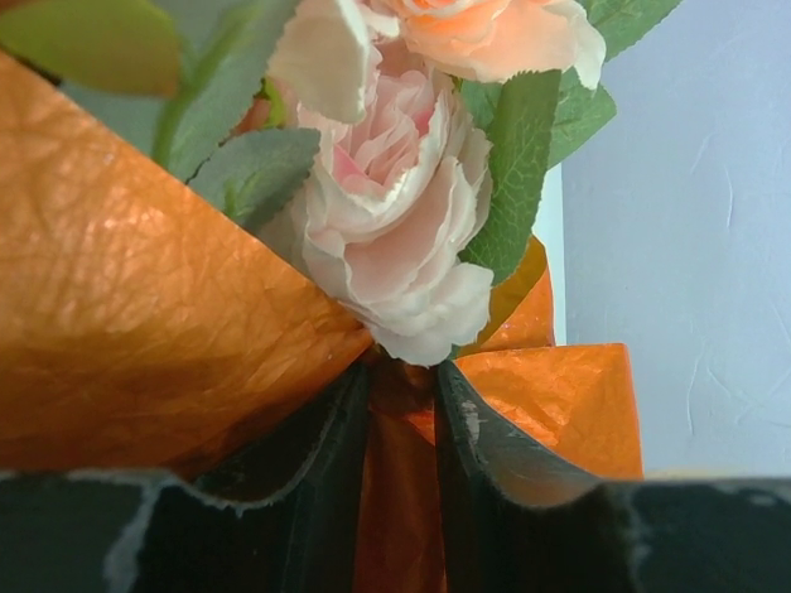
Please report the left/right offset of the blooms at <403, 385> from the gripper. Something like 2 mm right.
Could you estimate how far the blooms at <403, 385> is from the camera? Somewhere near 134 mm.
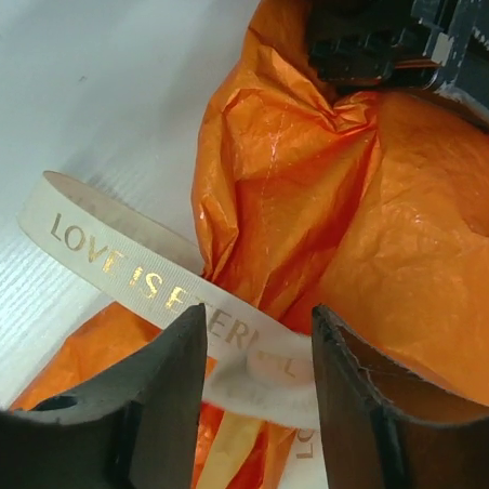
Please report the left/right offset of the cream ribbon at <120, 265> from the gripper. Something like 49 mm left.
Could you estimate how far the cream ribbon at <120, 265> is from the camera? Somewhere near 168 mm.
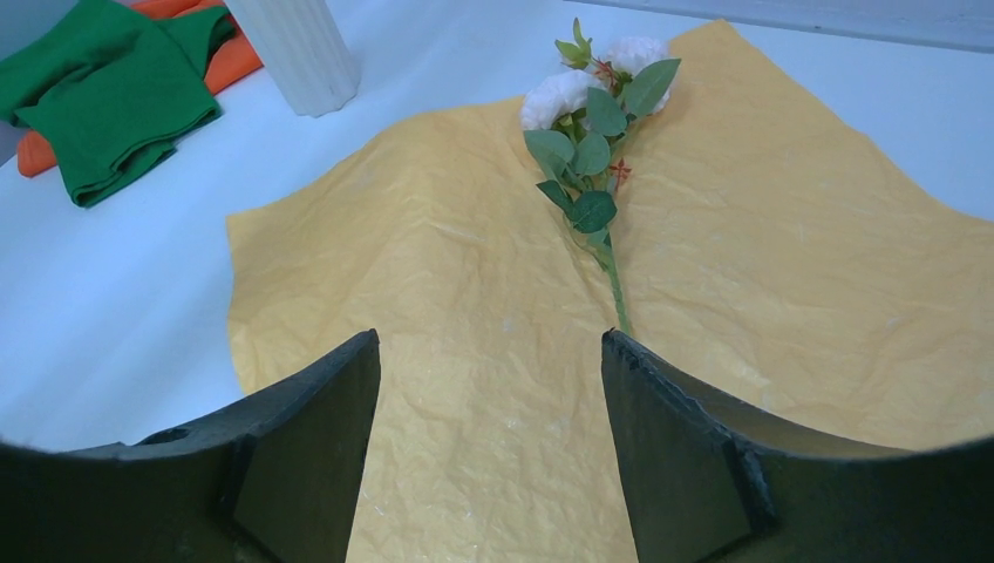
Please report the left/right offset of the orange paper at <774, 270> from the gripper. Something like 195 mm right.
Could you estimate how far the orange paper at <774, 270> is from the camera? Somewhere near 349 mm.
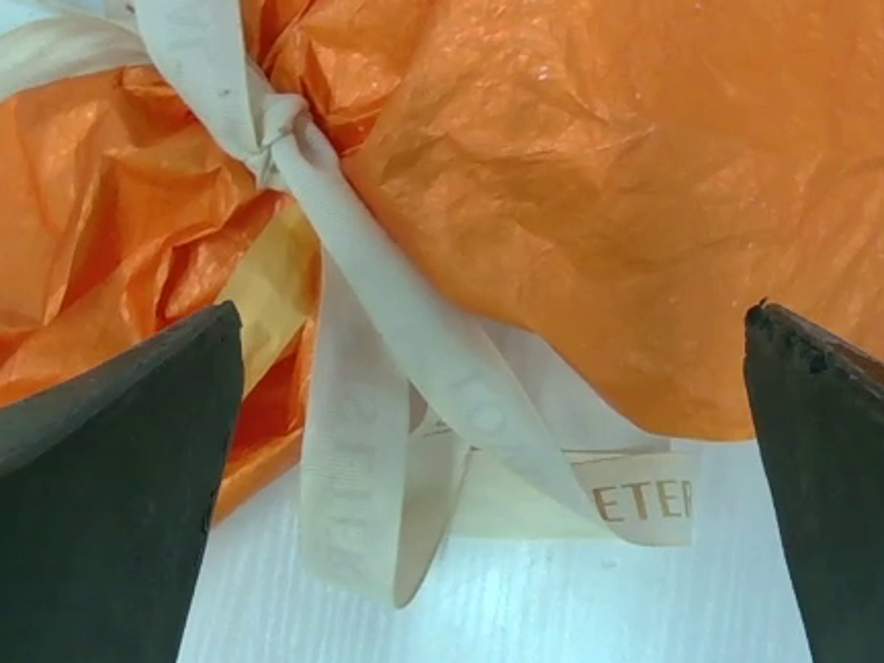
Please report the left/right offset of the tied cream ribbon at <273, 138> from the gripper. Something like 48 mm left.
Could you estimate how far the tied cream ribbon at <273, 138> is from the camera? Somewhere near 196 mm.
